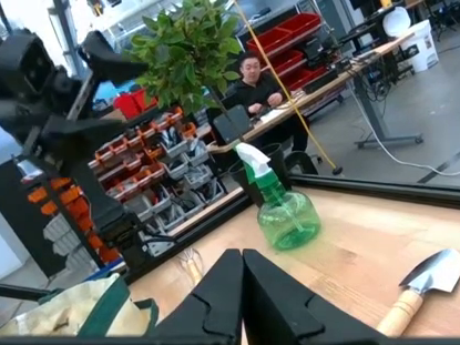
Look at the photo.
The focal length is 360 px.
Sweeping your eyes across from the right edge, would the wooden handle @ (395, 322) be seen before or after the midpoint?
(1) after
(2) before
(2)
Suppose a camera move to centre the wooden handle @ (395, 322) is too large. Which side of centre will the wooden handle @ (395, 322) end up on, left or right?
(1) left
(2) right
(1)
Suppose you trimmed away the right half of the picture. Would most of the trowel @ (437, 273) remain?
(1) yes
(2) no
(2)
